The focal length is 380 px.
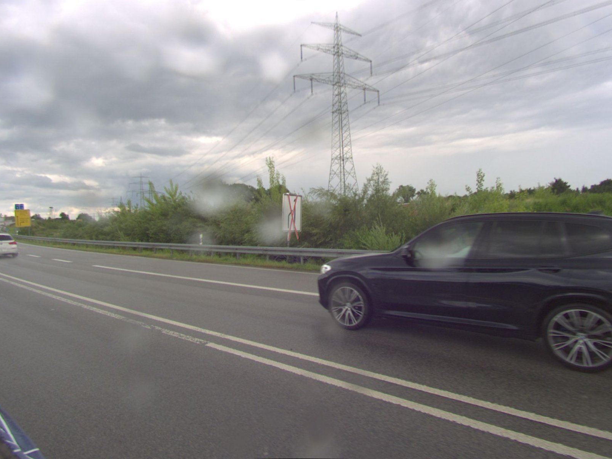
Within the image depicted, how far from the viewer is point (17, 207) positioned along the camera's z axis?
63.3 meters

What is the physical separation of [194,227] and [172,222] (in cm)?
281

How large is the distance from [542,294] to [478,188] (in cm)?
1541

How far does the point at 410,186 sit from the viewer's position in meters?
19.6

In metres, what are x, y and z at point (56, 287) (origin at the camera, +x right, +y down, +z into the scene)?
(-6.92, 1.57, 10.54)

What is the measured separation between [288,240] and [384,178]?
17.2 ft

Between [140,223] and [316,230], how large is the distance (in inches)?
919

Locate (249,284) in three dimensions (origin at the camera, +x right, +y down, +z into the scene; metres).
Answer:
(-1.62, 1.52, 10.94)

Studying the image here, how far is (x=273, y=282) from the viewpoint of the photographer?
1130 cm

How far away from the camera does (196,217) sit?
96.0 feet

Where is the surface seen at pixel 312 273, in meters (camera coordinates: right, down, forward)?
(0.23, 1.58, 14.18)

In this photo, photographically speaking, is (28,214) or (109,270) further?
(28,214)

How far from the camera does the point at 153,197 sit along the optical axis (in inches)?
1216

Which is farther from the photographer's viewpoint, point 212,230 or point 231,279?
point 212,230

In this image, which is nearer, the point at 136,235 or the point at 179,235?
the point at 179,235

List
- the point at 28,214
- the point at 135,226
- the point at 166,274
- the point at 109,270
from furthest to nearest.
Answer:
the point at 28,214 → the point at 135,226 → the point at 109,270 → the point at 166,274

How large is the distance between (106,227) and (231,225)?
2119 centimetres

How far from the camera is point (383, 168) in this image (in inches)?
678

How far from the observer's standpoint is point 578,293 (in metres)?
3.98

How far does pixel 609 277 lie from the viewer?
381 centimetres

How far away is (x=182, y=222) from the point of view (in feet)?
99.8

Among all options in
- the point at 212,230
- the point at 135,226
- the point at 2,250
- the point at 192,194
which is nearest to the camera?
the point at 2,250

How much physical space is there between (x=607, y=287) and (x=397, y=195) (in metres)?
15.9
